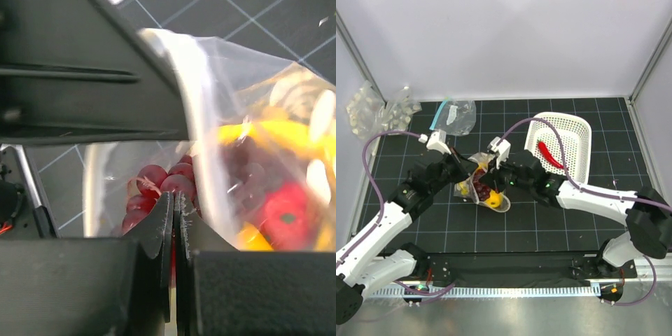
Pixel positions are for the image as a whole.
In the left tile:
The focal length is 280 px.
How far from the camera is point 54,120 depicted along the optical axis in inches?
3.97

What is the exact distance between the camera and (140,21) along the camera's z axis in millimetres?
468

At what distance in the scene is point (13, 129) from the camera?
3.77 inches

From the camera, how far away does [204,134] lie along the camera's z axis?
10.9 cm

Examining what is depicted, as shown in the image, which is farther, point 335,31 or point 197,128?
point 335,31

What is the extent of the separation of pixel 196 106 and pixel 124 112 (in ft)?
0.089

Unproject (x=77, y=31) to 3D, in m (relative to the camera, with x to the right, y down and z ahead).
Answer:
(-0.030, -0.045, 0.090)

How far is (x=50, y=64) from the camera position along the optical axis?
93mm

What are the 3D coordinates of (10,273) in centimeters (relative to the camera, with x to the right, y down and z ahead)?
(-1.9, 1.2, 3.3)

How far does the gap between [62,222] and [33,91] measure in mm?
322

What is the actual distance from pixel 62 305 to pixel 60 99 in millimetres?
82

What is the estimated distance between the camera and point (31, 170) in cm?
43.0

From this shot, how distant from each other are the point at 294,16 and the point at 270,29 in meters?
0.036

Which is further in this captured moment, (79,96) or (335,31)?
(335,31)

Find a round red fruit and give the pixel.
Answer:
(283, 210)

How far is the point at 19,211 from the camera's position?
40.1 cm

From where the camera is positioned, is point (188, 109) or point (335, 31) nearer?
point (188, 109)

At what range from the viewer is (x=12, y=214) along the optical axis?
39.2cm
